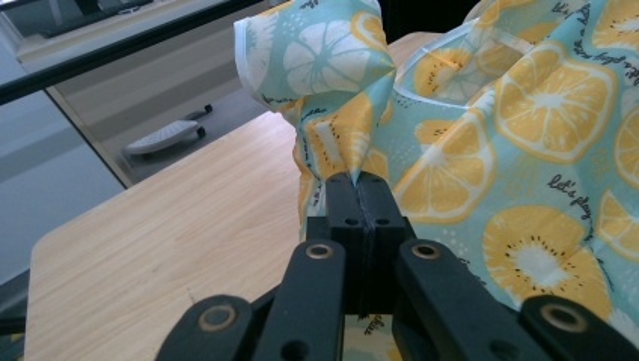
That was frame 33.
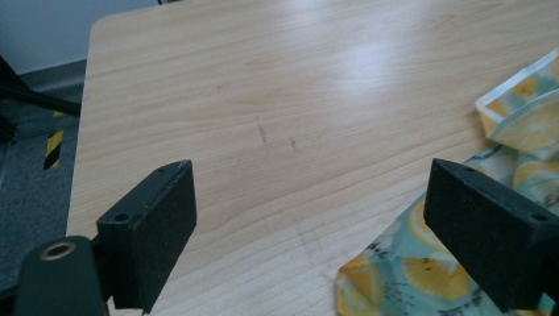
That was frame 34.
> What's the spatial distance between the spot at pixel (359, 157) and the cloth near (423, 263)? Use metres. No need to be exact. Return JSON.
{"result_m": 0.1}
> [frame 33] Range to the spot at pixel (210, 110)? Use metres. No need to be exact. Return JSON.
{"result_m": 2.1}
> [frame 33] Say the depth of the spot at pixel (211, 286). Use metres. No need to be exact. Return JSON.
{"result_m": 0.3}
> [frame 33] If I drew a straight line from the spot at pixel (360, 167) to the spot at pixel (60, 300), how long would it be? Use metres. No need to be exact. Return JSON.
{"result_m": 0.4}
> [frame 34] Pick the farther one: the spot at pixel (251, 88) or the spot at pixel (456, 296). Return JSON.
{"result": "spot at pixel (251, 88)"}
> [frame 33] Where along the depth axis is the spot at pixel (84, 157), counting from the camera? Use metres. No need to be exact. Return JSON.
{"result_m": 1.2}
